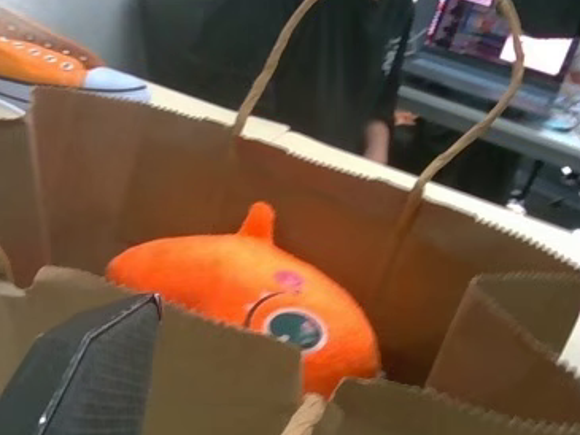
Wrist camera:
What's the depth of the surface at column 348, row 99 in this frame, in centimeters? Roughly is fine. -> 101
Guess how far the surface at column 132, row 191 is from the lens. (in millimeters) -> 297
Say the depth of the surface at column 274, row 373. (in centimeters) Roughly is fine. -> 13
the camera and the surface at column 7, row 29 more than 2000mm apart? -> nope
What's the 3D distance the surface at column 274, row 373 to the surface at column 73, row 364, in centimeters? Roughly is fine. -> 7
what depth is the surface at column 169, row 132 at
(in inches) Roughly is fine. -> 11
